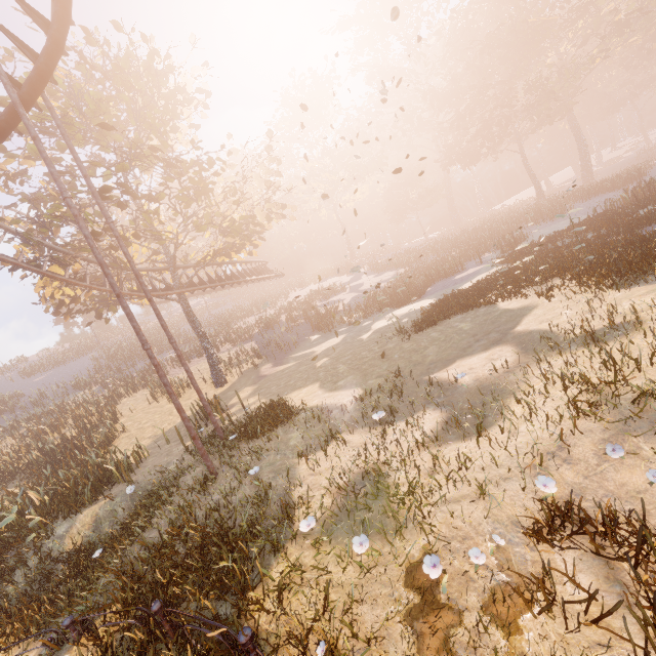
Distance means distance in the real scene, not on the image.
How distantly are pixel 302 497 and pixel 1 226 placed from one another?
61.4 feet

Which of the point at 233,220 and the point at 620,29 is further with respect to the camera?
the point at 620,29

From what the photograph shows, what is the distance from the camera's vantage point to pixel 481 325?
36.3 ft

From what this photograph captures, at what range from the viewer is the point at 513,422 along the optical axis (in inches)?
221

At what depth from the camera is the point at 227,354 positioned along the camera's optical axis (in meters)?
27.5

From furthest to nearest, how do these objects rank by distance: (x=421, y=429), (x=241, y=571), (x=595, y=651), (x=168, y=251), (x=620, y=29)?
(x=620, y=29) > (x=168, y=251) > (x=421, y=429) > (x=241, y=571) > (x=595, y=651)

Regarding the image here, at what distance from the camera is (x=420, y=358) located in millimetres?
10961

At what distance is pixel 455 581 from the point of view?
3986mm

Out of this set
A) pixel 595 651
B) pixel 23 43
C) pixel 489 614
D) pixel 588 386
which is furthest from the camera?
pixel 23 43

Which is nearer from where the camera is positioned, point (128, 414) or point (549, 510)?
point (549, 510)

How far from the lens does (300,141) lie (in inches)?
1828

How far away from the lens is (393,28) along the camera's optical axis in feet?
152

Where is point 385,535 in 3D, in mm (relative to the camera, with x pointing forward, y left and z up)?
(4562, -806, -2887)

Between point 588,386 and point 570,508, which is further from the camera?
point 588,386

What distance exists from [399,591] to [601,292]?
8.42m

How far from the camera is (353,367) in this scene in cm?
1303

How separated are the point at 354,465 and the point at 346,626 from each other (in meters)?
3.14

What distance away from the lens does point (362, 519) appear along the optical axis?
539 centimetres

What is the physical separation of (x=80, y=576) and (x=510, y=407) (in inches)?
446

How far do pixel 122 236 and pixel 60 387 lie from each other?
2886 centimetres

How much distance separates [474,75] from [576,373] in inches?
1801

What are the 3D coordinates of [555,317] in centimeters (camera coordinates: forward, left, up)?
(898, -622, 29)

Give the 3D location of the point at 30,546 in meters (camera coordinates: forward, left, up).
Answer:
(9.59, 8.71, -6.40)
